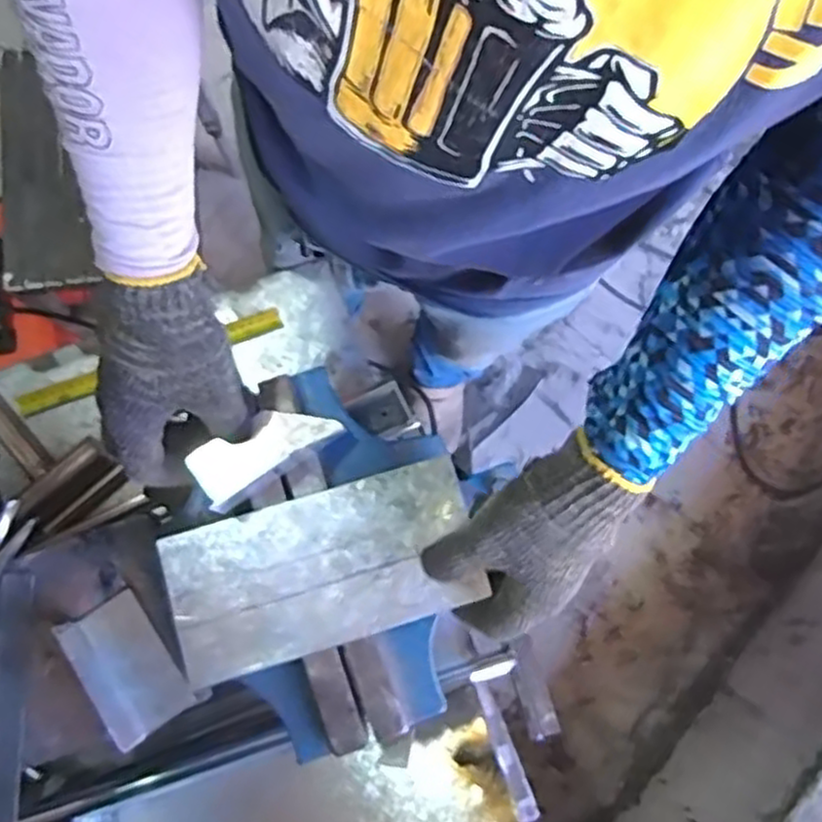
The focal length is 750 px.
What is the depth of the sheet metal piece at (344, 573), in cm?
50.7
